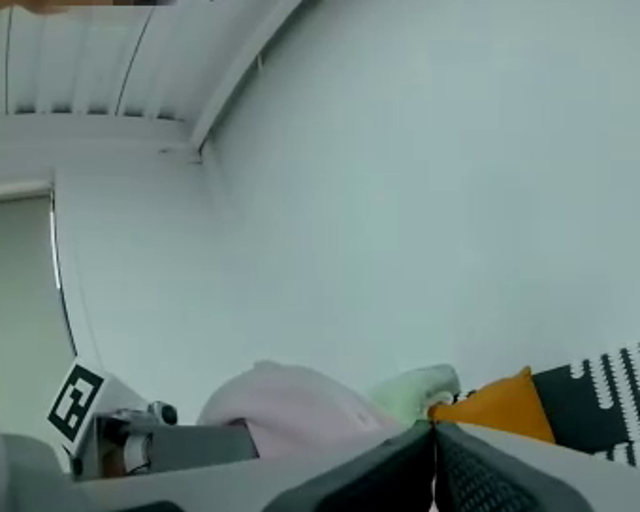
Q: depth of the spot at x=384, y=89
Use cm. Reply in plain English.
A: The spot at x=384, y=89 sits about 115.4 centimetres away.
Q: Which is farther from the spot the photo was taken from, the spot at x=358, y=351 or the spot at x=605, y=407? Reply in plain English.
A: The spot at x=358, y=351 is farther.
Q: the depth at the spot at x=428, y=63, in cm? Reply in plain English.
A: Roughly 99.8 centimetres from the viewpoint.
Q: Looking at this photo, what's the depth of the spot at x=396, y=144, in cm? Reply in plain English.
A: Looks like 111.9 centimetres.
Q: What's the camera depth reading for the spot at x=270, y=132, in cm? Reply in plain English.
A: Estimated at 172.7 centimetres.
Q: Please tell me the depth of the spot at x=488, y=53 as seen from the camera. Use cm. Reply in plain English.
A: 81.2 centimetres or so.
